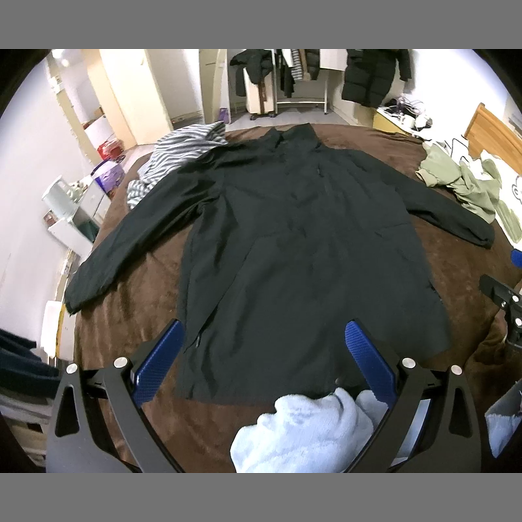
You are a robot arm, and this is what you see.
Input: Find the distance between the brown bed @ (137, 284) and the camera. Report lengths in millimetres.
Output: 409 millimetres.
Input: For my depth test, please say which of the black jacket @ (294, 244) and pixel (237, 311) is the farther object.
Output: The black jacket @ (294, 244).
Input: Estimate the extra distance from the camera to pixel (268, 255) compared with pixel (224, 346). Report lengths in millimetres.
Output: 76 millimetres.
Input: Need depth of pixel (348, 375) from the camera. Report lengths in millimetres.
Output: 281 millimetres.
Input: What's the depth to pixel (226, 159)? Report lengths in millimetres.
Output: 539 millimetres.
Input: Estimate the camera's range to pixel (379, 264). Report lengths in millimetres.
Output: 371 millimetres.
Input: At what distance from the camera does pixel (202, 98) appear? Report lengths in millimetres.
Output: 1563 millimetres.
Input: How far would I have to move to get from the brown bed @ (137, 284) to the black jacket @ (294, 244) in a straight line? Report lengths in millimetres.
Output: 371 millimetres.
